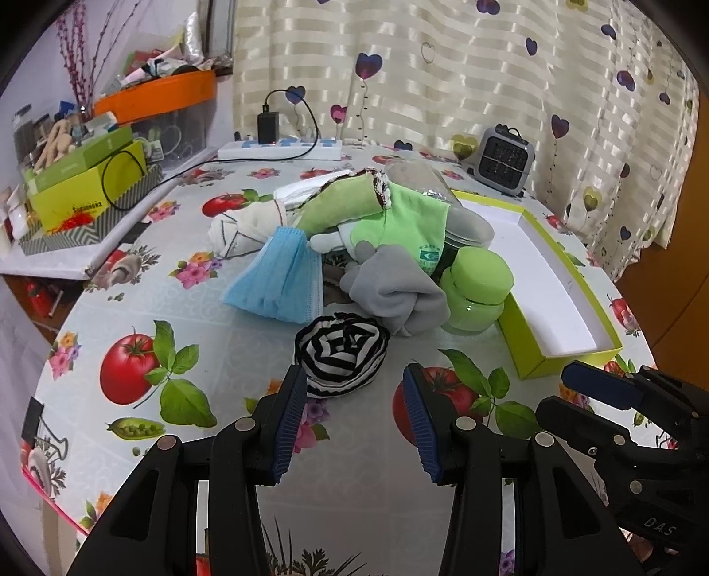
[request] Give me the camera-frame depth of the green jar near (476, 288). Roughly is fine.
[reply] 18 centimeters.
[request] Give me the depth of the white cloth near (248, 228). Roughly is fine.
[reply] 24 centimeters.
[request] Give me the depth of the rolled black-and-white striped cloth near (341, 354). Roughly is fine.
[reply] 17 centimeters.
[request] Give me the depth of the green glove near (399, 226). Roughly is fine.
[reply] 25 centimeters.
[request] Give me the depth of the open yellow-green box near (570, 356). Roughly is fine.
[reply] 17 centimeters.
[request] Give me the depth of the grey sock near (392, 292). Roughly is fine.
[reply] 19 centimeters.
